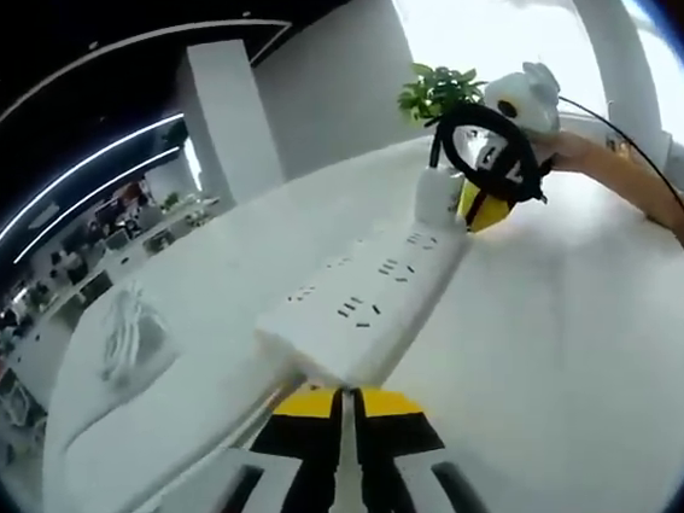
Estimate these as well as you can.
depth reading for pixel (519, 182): 18.9 centimeters.
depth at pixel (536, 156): 19.0 centimeters.
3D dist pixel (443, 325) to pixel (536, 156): 20.3 centimeters.
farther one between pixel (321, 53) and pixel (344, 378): Pixel (321, 53).
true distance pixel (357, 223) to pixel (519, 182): 22.2 centimeters.
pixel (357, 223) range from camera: 35.8 centimeters.
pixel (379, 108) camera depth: 232.3 centimeters.
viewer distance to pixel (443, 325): 15.2 centimeters.
